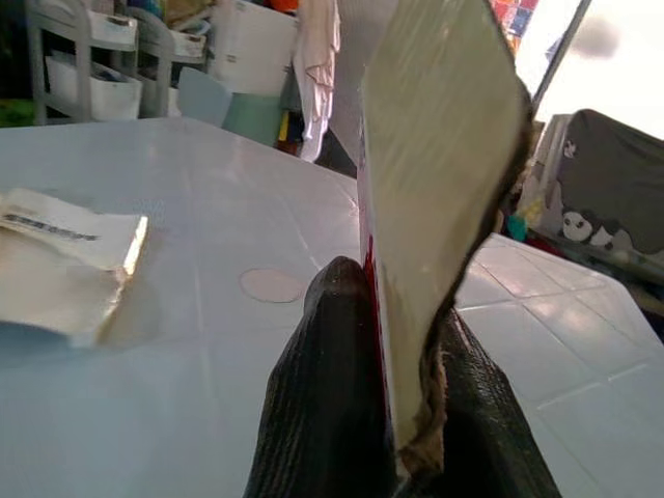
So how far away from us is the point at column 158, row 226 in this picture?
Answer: 0.354 m
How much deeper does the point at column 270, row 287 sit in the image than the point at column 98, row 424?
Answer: 0.136 m
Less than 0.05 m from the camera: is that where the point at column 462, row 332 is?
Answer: no
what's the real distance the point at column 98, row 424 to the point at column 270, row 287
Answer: 0.154 m
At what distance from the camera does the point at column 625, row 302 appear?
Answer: 0.523 m
